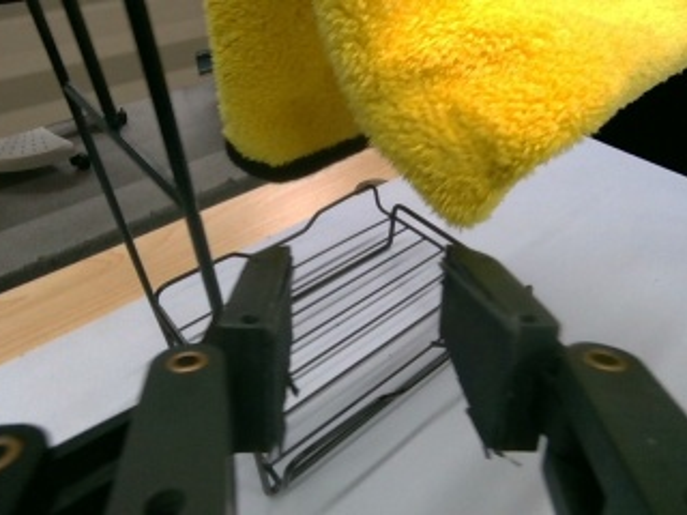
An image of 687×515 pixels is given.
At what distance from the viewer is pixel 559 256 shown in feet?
1.314

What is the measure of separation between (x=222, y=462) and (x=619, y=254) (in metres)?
0.434

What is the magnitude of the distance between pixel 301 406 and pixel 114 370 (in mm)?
127

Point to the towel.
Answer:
(466,97)

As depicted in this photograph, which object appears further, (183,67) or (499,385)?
(183,67)

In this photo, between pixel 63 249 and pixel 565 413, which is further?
pixel 63 249

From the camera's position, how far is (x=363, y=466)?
0.855ft

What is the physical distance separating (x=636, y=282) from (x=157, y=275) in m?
0.393

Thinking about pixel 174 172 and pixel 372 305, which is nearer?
pixel 174 172

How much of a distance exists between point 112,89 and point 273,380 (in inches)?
54.48

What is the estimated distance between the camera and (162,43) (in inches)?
49.05

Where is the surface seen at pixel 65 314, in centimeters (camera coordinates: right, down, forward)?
(-22.0, 4.5, 35.6)

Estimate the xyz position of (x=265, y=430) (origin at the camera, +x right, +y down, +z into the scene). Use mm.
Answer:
(-13, 29, 77)

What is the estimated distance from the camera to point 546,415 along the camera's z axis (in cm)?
7.6

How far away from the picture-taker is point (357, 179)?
512 mm

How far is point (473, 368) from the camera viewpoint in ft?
0.293

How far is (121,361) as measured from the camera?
305 millimetres

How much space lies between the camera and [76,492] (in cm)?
5.9
